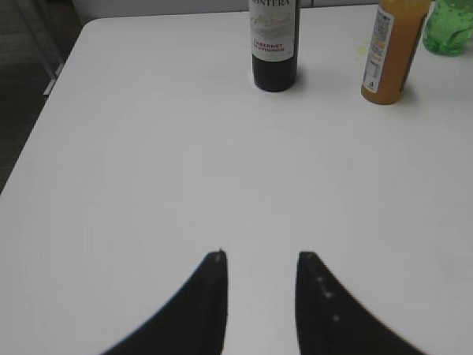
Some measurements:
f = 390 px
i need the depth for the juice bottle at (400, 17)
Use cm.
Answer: About 40.8 cm
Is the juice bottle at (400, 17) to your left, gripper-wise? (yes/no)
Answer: No
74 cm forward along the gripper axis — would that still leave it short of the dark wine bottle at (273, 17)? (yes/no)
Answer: No
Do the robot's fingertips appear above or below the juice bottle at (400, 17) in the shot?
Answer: Below
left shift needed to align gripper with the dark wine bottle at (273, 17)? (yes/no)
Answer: No
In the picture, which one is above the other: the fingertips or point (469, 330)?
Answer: The fingertips
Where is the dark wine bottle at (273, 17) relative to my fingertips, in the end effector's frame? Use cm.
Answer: Right: 1.7 cm, up: 8.8 cm, forward: 36.9 cm
